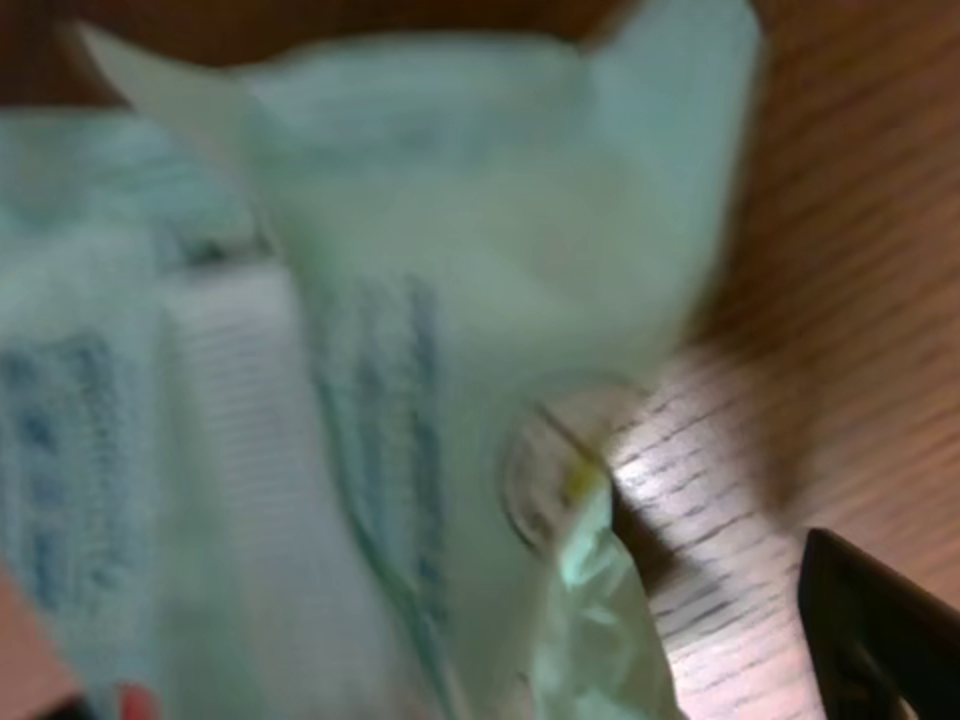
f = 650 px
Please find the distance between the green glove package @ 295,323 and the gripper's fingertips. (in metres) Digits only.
0.052

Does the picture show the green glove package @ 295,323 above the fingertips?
yes

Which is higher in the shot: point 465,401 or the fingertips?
point 465,401

